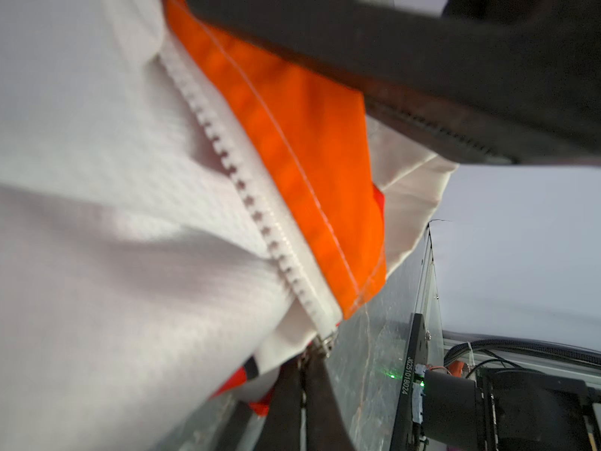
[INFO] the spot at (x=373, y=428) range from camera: 7.6 inches
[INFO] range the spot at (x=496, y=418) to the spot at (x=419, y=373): 2.8 inches
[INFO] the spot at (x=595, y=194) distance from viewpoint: 14.9 inches
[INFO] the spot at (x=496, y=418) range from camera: 9.3 inches
